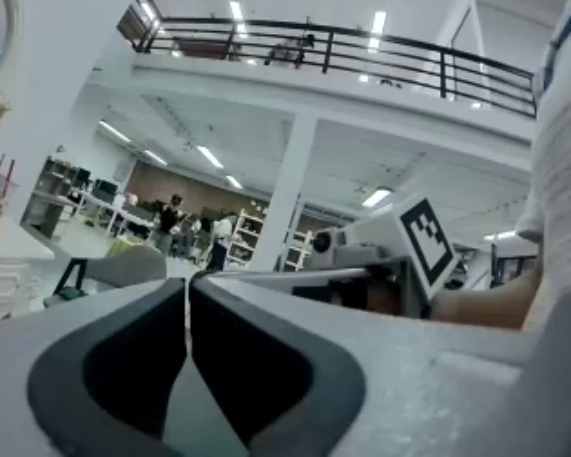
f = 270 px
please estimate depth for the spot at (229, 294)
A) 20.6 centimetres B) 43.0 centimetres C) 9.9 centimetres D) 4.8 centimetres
C) 9.9 centimetres
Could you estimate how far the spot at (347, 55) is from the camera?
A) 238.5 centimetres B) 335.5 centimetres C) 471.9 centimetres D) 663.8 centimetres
B) 335.5 centimetres
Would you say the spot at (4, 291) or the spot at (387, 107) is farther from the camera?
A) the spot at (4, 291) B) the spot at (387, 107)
B) the spot at (387, 107)
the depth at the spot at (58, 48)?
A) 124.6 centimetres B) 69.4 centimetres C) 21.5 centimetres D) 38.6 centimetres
B) 69.4 centimetres
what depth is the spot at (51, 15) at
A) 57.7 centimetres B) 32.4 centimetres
A) 57.7 centimetres
